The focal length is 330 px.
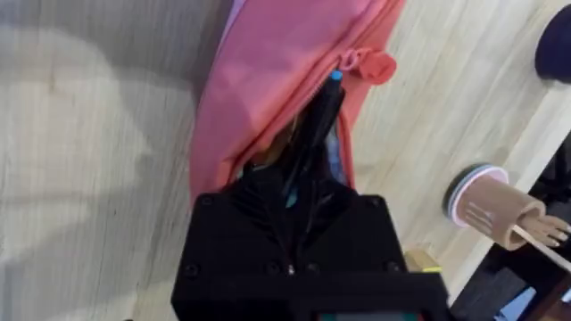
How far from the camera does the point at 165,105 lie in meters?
0.217

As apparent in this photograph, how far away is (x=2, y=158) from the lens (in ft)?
0.645

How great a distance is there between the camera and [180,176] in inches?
9.57

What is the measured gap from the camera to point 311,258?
119 millimetres

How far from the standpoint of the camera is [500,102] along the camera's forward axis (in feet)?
1.103

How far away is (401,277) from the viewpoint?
4.20 inches

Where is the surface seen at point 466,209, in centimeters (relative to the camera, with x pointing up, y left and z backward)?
(-5.8, -19.2, -35.4)

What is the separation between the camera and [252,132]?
16.7 centimetres

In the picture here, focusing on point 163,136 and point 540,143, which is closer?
point 163,136

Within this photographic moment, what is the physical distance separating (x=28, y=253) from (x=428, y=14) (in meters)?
0.346

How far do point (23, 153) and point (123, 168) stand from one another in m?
0.056

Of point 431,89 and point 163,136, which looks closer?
point 163,136

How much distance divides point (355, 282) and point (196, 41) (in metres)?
0.173

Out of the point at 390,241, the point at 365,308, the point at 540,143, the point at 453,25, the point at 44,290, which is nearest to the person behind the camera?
the point at 365,308

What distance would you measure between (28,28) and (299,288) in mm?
195

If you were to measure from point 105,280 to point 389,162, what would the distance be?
0.266 meters

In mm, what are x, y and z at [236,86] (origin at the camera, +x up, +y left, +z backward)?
(34, 26, -163)

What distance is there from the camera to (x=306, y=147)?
0.183 meters

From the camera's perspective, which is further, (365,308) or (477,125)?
(477,125)

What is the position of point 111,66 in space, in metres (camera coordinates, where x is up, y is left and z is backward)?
(0.054, 0.107, -0.196)

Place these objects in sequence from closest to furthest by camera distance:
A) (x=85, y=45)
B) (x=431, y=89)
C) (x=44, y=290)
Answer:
1. (x=85, y=45)
2. (x=44, y=290)
3. (x=431, y=89)

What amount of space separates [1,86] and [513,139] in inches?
18.01

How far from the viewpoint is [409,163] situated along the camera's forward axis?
12.84 inches
